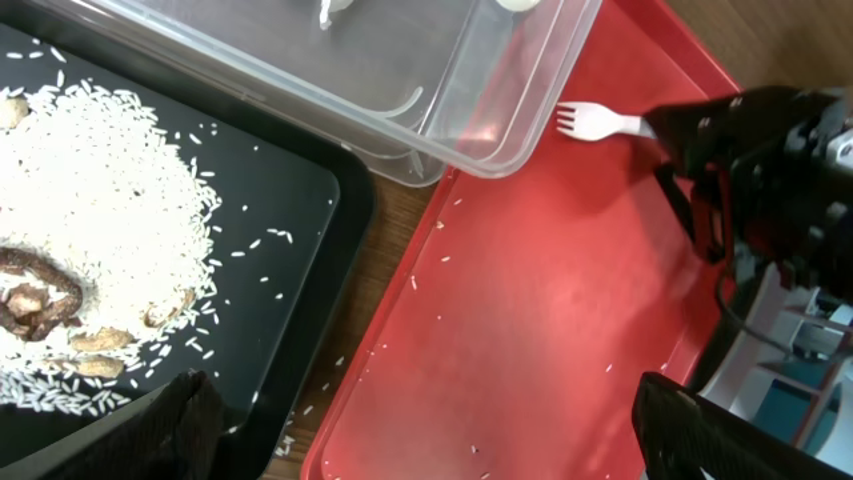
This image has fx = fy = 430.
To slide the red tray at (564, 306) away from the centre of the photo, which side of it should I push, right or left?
left

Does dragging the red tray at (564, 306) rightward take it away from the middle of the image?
yes

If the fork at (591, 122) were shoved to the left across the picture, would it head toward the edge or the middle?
the middle

